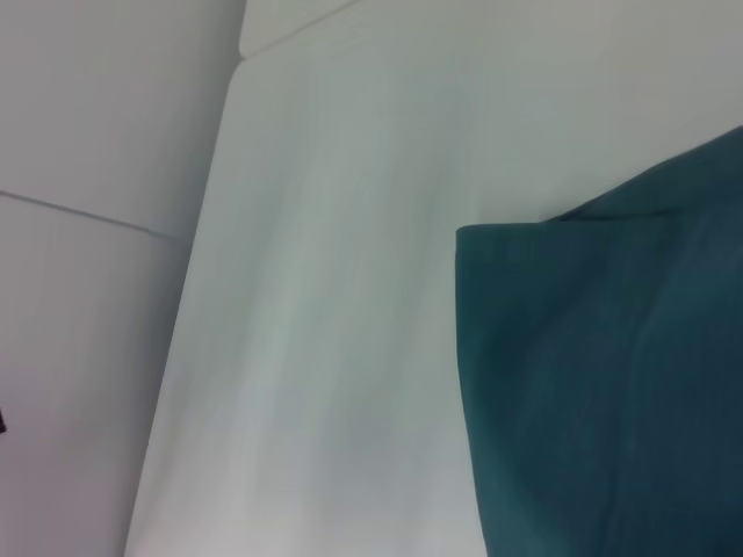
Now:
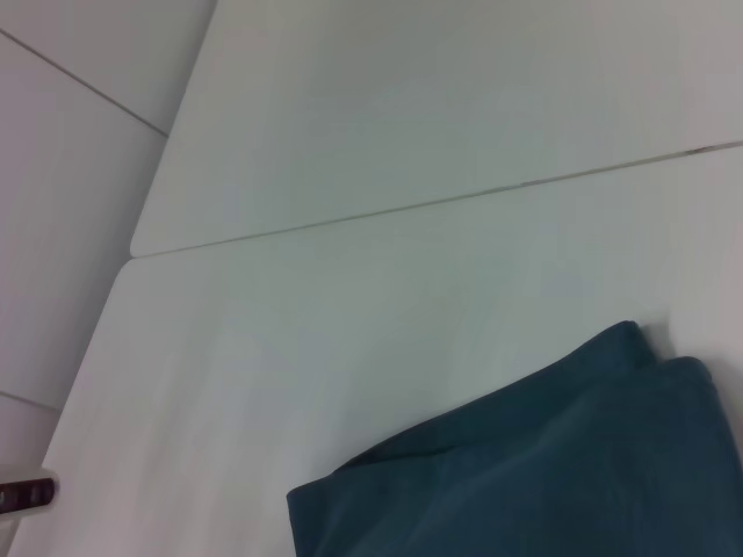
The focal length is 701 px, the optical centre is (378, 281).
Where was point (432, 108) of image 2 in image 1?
out of view
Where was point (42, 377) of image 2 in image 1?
[168, 205]
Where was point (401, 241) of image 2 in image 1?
out of view
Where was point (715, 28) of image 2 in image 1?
out of view
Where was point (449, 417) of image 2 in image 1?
[708, 161]
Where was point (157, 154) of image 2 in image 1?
out of view
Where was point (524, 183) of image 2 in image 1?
out of view
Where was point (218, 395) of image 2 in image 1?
[357, 193]
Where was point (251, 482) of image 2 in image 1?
[409, 288]
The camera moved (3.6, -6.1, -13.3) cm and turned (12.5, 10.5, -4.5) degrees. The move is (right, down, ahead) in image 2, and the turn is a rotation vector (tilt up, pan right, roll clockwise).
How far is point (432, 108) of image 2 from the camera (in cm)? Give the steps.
In image 1: out of view, so can't triangulate
Depth by eye ≈ 59.9 cm
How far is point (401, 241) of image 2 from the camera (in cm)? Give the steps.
In image 1: out of view, so can't triangulate
Depth by eye ≈ 55.6 cm
